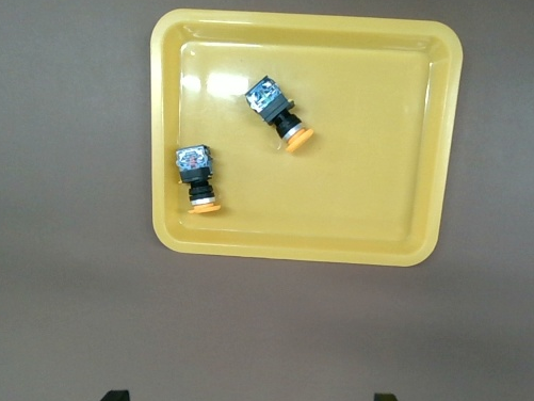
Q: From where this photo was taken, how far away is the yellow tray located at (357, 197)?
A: About 49.9 cm
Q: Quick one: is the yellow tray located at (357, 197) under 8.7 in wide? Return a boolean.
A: False
